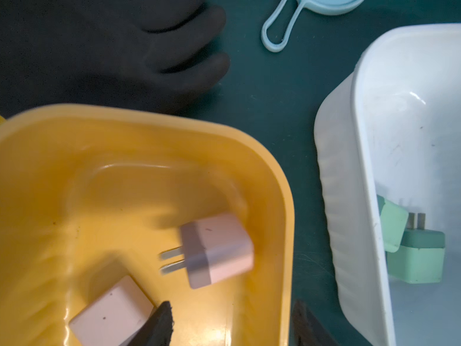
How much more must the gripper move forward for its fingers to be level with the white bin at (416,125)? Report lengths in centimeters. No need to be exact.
About 15 centimeters
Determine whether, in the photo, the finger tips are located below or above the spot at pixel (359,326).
Above
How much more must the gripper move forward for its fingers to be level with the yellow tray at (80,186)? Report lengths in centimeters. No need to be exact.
About 7 centimeters
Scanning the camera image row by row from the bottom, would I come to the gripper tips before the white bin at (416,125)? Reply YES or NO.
YES
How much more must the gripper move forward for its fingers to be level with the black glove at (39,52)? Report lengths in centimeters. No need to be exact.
About 8 centimeters
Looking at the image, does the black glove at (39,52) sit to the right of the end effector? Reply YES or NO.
NO
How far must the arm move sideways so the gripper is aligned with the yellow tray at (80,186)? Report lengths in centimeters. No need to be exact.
11 centimeters to the left
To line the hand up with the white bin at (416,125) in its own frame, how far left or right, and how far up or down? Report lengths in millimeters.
192 millimeters to the right, 50 millimeters up
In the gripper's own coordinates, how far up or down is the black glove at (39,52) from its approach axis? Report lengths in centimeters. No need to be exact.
10 centimeters up
